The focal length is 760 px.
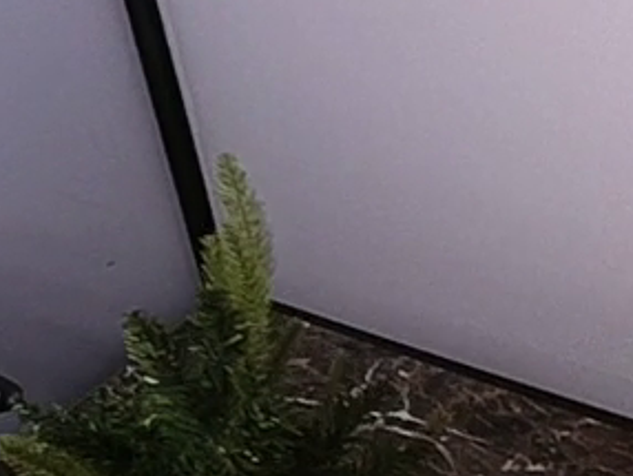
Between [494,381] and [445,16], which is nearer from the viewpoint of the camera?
[445,16]

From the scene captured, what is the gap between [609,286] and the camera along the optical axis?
28.14 inches

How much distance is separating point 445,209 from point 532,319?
15.2cm

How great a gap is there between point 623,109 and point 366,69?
27.1 centimetres

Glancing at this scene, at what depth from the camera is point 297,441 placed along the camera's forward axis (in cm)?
32.7

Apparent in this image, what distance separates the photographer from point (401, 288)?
0.900m

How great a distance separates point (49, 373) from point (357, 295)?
1.329 feet

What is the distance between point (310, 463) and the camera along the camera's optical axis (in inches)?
12.96

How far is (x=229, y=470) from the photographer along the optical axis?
29.8 centimetres

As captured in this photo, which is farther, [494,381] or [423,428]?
[494,381]

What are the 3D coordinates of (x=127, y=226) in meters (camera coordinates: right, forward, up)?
(-0.249, 0.976, 0.014)

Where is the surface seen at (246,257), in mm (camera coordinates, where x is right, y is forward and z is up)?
(-33, 358, -9)

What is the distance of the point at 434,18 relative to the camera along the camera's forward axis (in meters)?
0.693

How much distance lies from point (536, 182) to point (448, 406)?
0.260 metres

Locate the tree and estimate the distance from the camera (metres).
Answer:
(222, 446), 0.303 metres

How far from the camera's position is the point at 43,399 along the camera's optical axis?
91.7 cm

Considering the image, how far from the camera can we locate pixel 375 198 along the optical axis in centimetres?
85.5

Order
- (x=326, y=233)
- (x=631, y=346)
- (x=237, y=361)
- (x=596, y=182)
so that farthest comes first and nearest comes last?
1. (x=326, y=233)
2. (x=631, y=346)
3. (x=596, y=182)
4. (x=237, y=361)
